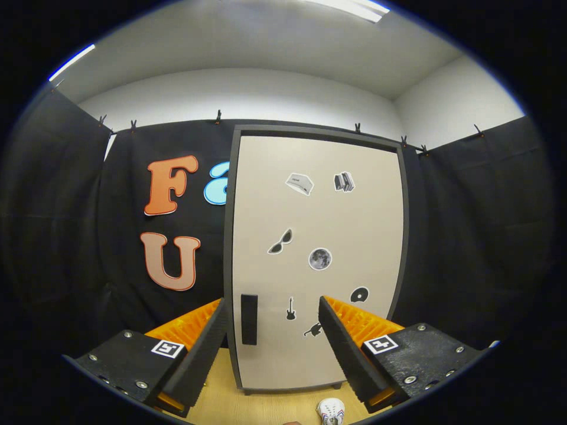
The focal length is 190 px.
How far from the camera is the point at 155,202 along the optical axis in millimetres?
714

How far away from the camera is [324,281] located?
31.5 cm

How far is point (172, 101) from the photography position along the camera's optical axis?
3.496 ft

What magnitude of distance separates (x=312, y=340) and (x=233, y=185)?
1.240 feet

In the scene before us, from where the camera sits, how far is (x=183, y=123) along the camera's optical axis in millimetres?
815

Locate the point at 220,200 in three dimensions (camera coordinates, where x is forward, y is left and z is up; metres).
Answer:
(0.740, 0.252, 0.054)

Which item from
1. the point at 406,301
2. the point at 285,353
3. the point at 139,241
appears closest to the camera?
the point at 285,353

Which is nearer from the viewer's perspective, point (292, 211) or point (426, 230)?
point (292, 211)

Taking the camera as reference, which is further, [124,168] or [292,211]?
[124,168]

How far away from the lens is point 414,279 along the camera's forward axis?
87.9 centimetres

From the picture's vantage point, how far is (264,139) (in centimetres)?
33.9

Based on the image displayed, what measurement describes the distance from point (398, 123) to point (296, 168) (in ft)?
5.993

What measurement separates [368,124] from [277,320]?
65.56 inches

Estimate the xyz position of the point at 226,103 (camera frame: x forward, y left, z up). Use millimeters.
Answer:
(1142, 395, 914)

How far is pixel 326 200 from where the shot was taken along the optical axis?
332 mm

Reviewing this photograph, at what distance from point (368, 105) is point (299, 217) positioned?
1750 millimetres

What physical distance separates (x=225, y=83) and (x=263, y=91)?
0.330 m

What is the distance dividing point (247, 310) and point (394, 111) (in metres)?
2.196

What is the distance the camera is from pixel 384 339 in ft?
0.214

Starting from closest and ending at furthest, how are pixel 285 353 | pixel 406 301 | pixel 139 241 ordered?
1. pixel 285 353
2. pixel 139 241
3. pixel 406 301

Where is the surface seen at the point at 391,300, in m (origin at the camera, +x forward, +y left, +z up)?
(0.325, -0.235, -0.211)

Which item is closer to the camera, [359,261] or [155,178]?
[359,261]

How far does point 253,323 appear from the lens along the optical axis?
0.284m
